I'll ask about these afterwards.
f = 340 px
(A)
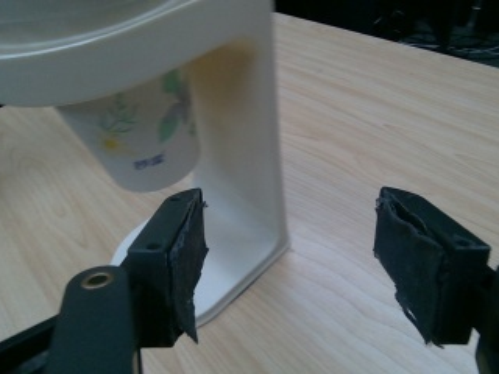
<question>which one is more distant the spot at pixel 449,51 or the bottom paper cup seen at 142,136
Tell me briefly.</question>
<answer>The spot at pixel 449,51 is further.</answer>
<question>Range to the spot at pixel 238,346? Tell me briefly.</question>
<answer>Estimated at 21.5 centimeters.</answer>
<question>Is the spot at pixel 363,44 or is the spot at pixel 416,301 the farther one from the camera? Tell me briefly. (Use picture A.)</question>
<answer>Looks like the spot at pixel 363,44.</answer>
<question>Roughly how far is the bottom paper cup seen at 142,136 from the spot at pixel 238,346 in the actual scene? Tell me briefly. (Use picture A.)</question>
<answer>About 14.4 centimeters, straight-line.</answer>
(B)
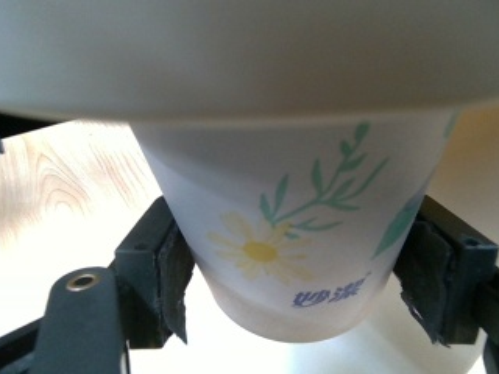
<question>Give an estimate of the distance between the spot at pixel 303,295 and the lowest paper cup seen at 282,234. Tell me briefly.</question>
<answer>I get 1.9 centimeters.</answer>
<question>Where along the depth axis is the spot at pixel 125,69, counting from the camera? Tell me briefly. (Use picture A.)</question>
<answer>Maybe 12.3 centimeters.</answer>
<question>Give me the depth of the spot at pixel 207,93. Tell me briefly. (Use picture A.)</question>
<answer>About 19.5 centimeters from the camera.</answer>
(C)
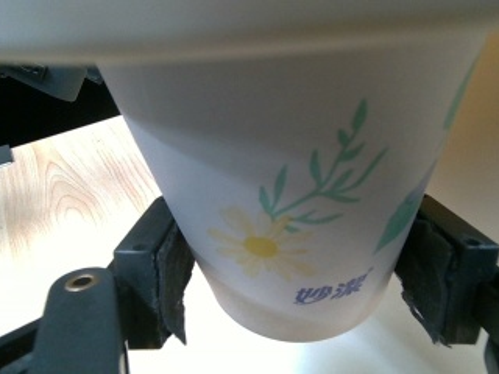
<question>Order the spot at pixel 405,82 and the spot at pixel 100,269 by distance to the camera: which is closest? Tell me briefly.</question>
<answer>The spot at pixel 405,82, I think.</answer>
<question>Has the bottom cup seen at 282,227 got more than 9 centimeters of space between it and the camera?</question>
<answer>no</answer>
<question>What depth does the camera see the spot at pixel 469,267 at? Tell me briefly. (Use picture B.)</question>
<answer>About 6.7 centimeters from the camera.</answer>
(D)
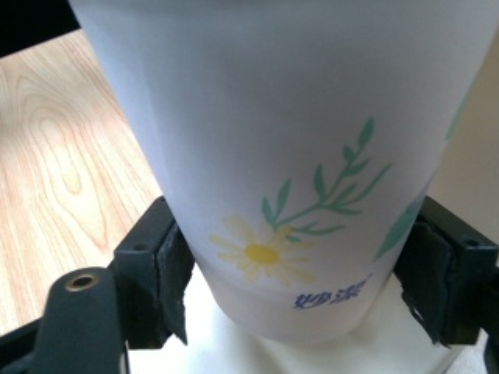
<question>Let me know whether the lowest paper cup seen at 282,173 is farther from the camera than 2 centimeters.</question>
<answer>yes</answer>
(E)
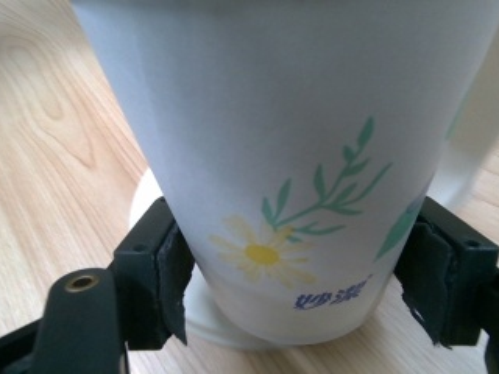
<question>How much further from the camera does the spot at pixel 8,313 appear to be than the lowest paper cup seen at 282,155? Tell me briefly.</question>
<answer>About 8.1 centimeters further away.</answer>
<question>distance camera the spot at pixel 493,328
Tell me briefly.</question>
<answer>Roughly 6.4 centimeters.</answer>
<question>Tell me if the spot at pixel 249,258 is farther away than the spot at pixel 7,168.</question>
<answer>no</answer>
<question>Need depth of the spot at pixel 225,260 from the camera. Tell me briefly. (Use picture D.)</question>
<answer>6.7 centimeters.</answer>
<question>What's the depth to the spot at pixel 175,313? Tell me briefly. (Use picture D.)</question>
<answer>That's 7.7 centimeters.</answer>
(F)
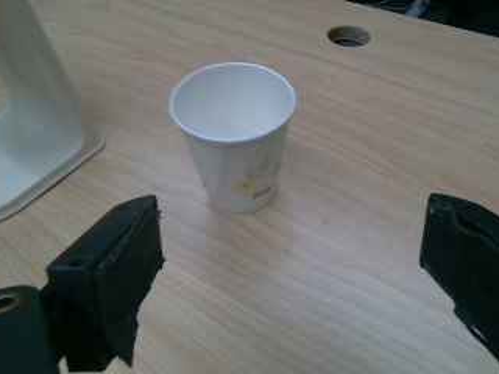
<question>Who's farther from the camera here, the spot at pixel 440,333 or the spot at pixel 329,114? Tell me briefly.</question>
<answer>the spot at pixel 329,114</answer>
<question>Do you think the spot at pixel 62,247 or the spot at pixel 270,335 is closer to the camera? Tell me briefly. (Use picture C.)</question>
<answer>The spot at pixel 270,335 is closest.</answer>
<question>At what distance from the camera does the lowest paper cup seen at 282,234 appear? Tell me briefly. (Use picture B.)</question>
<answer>Depth: 5.8 centimeters.</answer>
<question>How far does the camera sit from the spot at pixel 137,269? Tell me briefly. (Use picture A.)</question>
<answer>Roughly 7.1 centimeters from the viewpoint.</answer>
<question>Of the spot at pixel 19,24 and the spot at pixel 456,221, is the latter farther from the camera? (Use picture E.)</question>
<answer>no</answer>
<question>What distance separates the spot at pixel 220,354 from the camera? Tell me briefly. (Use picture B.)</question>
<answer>It's about 16.9 centimeters away.</answer>
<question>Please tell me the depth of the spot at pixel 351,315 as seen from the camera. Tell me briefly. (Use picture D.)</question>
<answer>That's 7.9 centimeters.</answer>
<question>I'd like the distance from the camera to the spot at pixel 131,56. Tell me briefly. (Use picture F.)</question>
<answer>About 37.3 centimeters from the camera.</answer>
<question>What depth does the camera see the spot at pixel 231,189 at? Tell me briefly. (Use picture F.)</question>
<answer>Roughly 21.4 centimeters from the viewpoint.</answer>
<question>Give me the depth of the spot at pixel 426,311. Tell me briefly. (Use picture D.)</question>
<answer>Its depth is about 7.6 centimeters.</answer>
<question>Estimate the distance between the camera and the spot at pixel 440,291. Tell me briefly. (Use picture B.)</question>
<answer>It's roughly 7.1 centimeters from the lens.</answer>
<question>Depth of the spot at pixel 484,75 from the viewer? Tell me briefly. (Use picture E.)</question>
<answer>Roughly 9.2 centimeters.</answer>
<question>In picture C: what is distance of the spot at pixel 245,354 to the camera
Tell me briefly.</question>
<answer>Roughly 16.7 centimeters from the viewpoint.</answer>
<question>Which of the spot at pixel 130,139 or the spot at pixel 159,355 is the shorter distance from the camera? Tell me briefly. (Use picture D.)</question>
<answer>The spot at pixel 159,355, it seems.</answer>
